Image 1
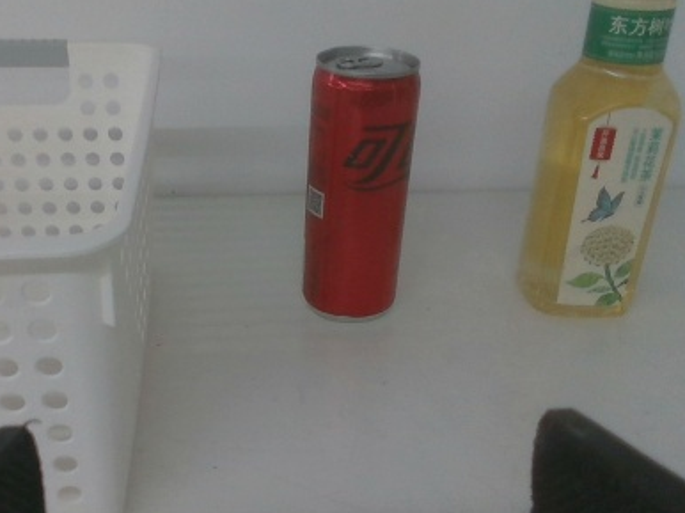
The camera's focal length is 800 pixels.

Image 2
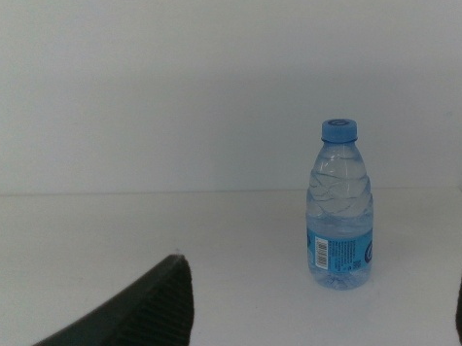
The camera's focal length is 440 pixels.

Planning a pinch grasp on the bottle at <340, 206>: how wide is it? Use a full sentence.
In reality, the bottle at <340, 206> is 2.4 inches wide.
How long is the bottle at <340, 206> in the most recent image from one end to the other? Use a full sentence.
At its longest, the bottle at <340, 206> in the most recent image measures roughly 6.4 inches.
